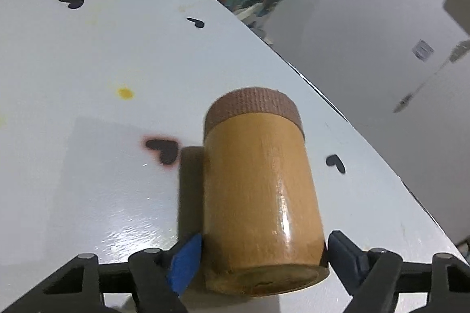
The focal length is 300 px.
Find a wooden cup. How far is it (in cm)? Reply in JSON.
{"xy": [262, 226], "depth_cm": 13.4}
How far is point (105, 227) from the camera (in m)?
0.164
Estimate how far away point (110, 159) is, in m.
0.193
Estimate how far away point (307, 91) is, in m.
0.422
